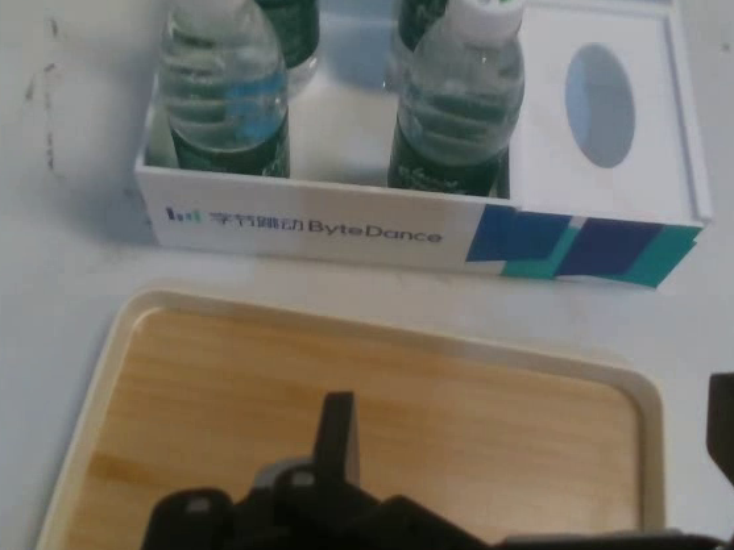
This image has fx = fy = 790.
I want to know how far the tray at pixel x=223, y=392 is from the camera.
About 16.8 inches.
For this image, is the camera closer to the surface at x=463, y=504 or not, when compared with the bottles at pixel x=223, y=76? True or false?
False.
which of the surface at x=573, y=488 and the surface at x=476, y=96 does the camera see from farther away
The surface at x=573, y=488.
